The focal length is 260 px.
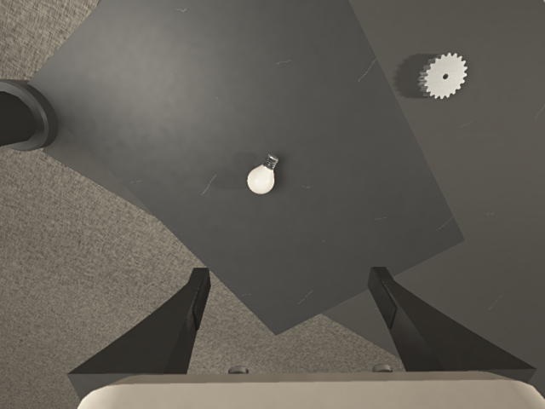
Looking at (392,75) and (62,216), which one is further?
(62,216)

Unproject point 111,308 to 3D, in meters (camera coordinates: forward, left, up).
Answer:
(1.662, 1.032, -0.671)

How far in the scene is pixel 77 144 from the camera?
36.9 centimetres

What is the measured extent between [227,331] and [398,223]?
5.389 ft

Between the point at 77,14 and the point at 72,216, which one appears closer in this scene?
the point at 77,14

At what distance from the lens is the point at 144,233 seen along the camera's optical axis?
1.434 m

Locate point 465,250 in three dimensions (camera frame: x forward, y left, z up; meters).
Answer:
(0.440, -0.329, -0.079)

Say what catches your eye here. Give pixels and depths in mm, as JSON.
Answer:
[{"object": "gear", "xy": [442, 76], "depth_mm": 317}, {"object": "bulb", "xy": [263, 175], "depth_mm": 352}]

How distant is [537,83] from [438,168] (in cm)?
15.1

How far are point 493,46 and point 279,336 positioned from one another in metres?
1.828

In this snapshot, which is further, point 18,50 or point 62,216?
point 62,216

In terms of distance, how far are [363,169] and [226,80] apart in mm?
228

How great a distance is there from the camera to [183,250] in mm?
1479

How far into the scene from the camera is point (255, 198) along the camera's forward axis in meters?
0.401

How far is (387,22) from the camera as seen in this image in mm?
309

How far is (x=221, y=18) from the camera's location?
307mm

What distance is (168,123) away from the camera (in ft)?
1.170

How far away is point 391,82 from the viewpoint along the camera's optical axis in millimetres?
335
